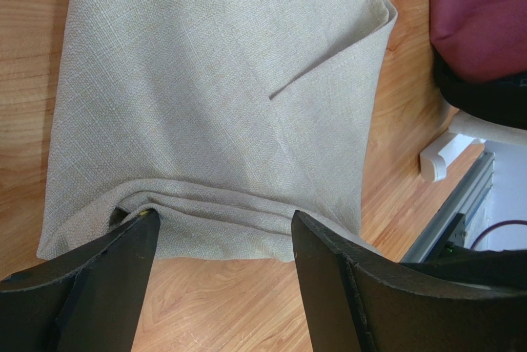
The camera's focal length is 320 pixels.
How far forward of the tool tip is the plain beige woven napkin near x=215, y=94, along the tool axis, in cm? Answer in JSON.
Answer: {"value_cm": 6.2}
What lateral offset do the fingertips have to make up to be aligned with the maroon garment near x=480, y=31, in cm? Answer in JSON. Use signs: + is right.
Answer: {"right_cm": 25.9}
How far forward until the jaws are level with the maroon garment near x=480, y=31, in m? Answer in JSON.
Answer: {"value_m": 0.239}
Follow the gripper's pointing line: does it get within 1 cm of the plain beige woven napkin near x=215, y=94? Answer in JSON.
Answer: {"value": false}
